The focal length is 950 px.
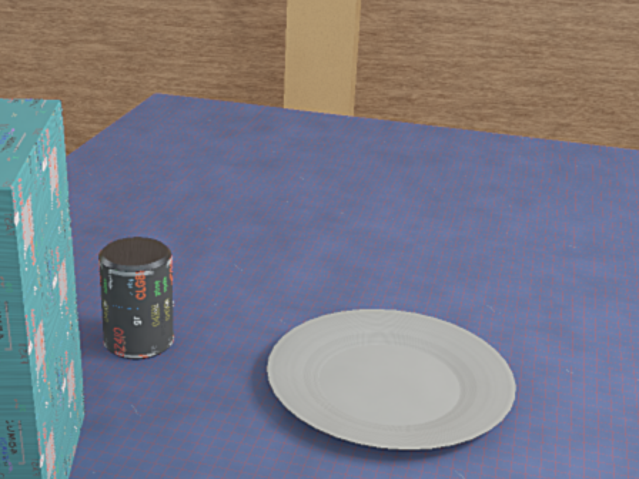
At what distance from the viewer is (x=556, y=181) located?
4.850 ft

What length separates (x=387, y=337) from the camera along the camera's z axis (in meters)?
1.03

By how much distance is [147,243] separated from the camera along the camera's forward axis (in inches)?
38.34

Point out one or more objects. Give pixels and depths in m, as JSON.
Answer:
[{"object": "box", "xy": [9, 318], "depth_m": 0.632}, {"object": "can", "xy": [136, 297], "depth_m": 0.938}, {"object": "plate", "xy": [391, 378], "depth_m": 0.962}]

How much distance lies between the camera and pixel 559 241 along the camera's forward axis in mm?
1283

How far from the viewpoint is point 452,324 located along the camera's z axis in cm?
103.9

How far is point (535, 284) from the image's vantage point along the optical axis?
3.837ft

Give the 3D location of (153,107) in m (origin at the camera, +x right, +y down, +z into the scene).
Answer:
(-0.303, -0.241, 1.717)

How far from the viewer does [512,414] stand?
0.93 meters

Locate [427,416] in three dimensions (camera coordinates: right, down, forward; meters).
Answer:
(0.103, 0.169, 0.906)

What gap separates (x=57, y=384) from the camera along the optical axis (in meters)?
0.75
